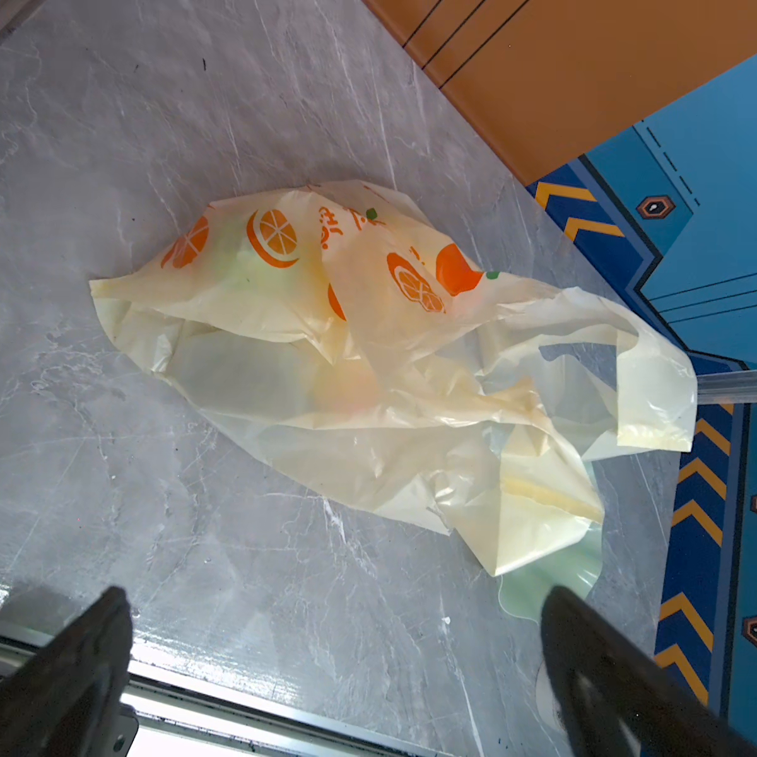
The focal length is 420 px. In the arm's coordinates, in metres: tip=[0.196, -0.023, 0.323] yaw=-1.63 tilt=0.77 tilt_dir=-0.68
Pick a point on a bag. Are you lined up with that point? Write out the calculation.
Bag: at (318, 316)
Where the gripper would land if it went straight down: (153, 485)
Error right in the image ≈ 0.092 m
Error up in the image ≈ 0.121 m
Image right, in the arm's axes = (cos(yaw), sin(yaw)) = (cos(-1.63), sin(-1.63)) = (-0.059, -0.998)
Image up, in the arm's axes = (-sin(yaw), cos(yaw)) = (0.998, -0.059)
Move = error right * image right + error up * image up = 0.092 * (-0.059, -0.998) + 0.121 * (0.998, -0.059) = (0.115, -0.099) m
Target = tip + move = (0.196, -0.023) + (0.115, -0.099) = (0.311, -0.122) m
Distance to move = sqrt(0.115^2 + (-0.099)^2) = 0.152 m
Lined up (within 0.02 m)? 0.152 >= 0.02, so no
